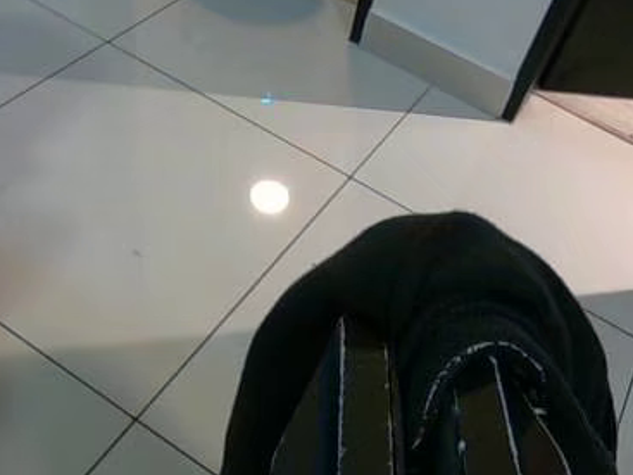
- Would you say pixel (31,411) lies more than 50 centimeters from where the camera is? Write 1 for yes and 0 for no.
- 1
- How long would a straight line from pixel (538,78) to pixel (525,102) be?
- About 5.6 centimeters.
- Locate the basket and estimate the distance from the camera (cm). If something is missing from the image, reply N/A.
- N/A
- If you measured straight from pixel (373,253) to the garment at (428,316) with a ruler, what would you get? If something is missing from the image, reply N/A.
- My estimate is 1.9 centimeters.
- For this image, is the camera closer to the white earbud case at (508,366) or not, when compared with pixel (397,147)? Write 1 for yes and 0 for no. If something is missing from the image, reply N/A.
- N/A
